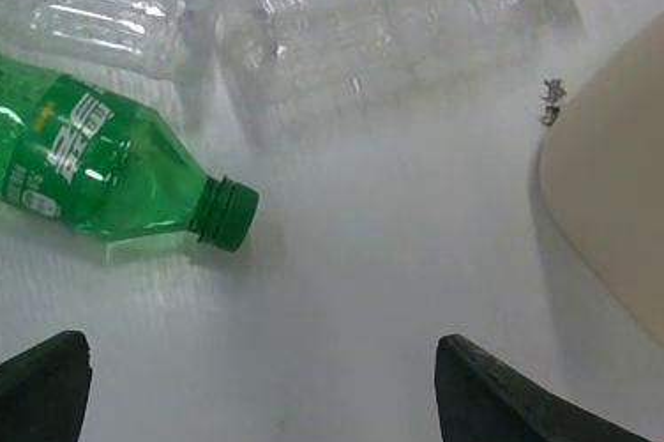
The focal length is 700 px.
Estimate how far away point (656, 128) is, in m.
0.277
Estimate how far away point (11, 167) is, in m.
0.268
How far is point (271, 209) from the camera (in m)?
0.338
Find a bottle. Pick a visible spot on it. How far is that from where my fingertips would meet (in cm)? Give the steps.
Where the fingertips would meet: at (258, 349), depth ≈ 14.9 cm
Bottle: at (76, 154), depth ≈ 26.7 cm
Ahead = object depth − fingertip depth = 26.7 − 14.9 = 11.8 cm
Right of the fingertips ≈ -7.5 cm
Down from the fingertips ≈ -6.0 cm
Distance = √(ahead² + right² + down²) = √(11.8² + (-7.5)² + (-6.0)²) = 15.2 cm
